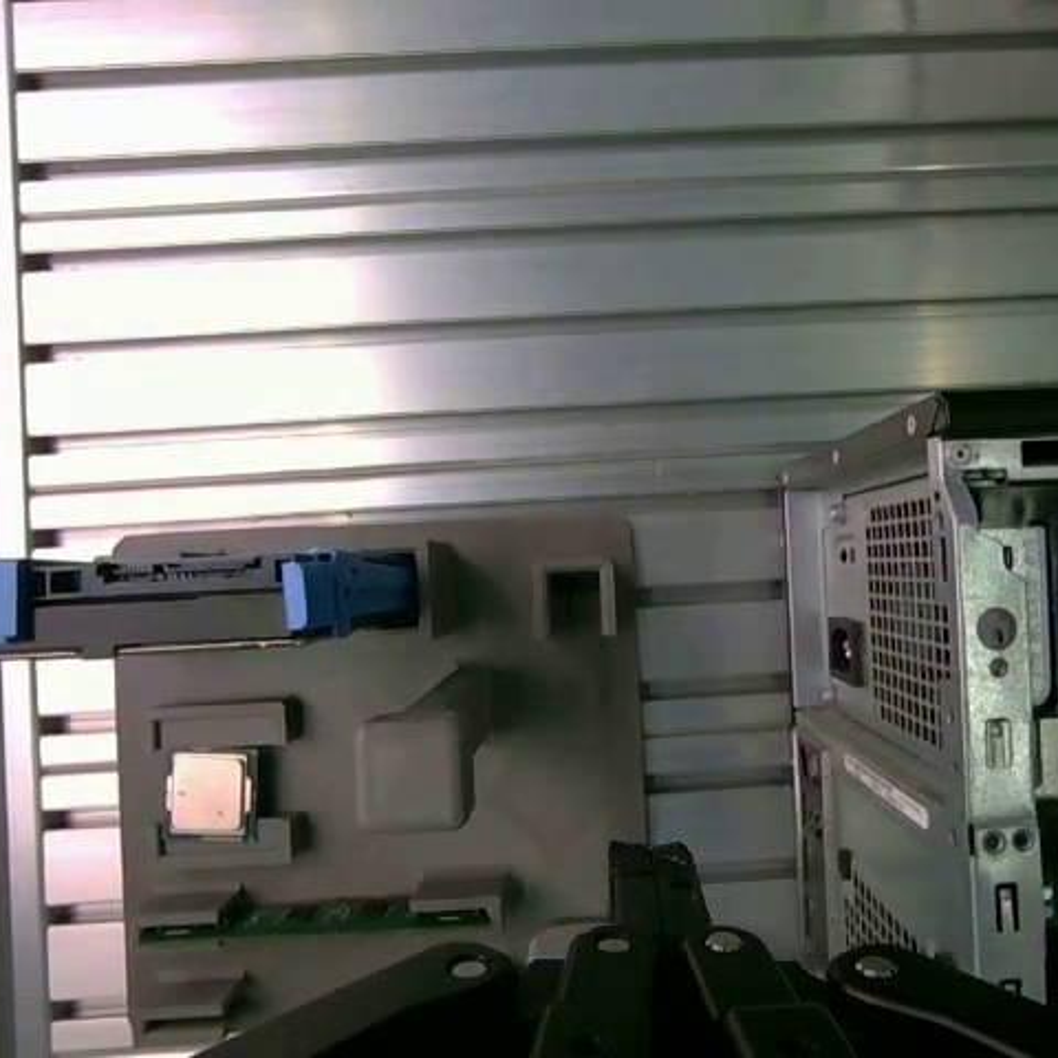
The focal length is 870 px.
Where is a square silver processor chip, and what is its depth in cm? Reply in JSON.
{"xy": [210, 792], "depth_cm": 34.7}
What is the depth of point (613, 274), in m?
0.377
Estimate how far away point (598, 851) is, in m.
0.364
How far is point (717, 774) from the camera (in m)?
0.374
